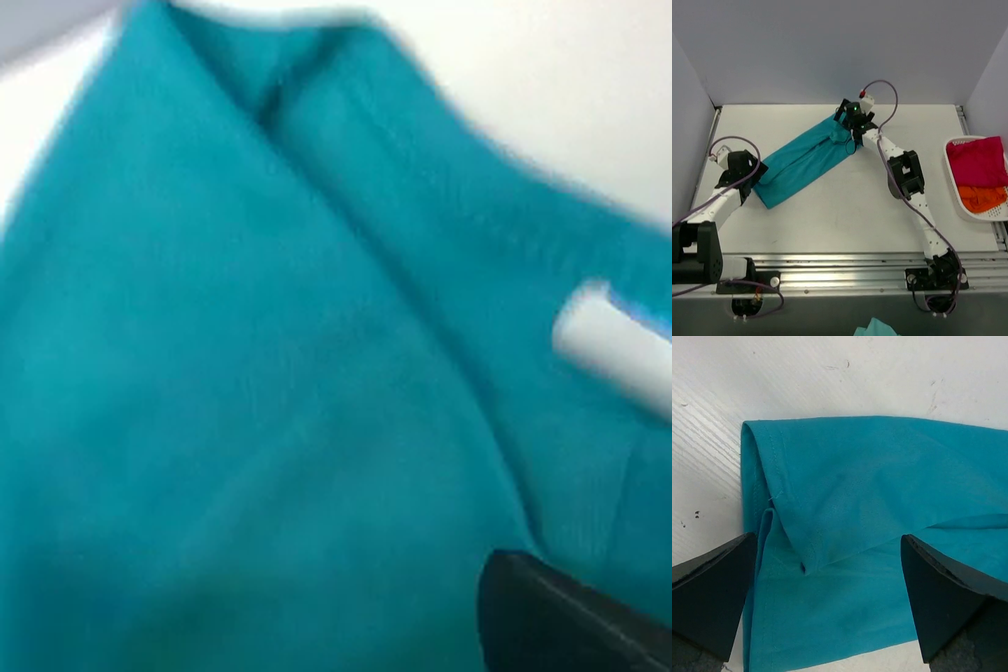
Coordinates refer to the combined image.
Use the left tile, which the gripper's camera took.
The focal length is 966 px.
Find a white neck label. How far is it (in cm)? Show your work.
Pixel: (646, 355)
Edge pixels: (623, 393), (661, 317)
Apparent span = √((661 − 623)² + (393 − 317)²) = 85 px
Physical span ≈ 1.3 cm
Depth = focal length × physical span / apparent span = 966 × 1.3 / 85 = 14.8 cm
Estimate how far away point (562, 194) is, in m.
0.160
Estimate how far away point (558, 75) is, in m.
0.165
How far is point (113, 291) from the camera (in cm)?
19.2
